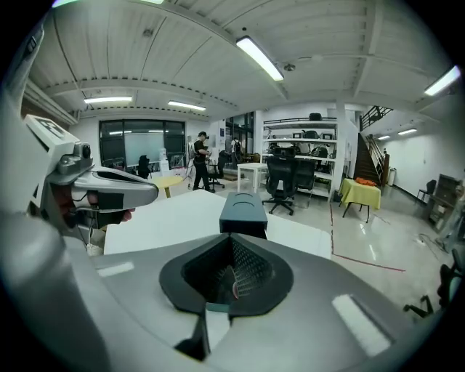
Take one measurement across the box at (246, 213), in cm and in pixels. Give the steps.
True span ≈ 15.2 cm
Edge pixels: (222, 210), (266, 216)
Apparent span = √((266 − 222)² + (216 − 210)²) = 44 px
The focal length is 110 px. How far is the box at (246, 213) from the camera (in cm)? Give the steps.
Depth = focal length × true span ÷ apparent span = 110 × 15.2 ÷ 44 = 38.0 cm
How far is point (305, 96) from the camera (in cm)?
237.2
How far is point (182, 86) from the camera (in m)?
2.272
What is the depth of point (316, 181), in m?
2.868
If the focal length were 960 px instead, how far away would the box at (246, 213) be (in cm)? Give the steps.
Depth = focal length × true span ÷ apparent span = 960 × 15.2 ÷ 44 = 331.6 cm
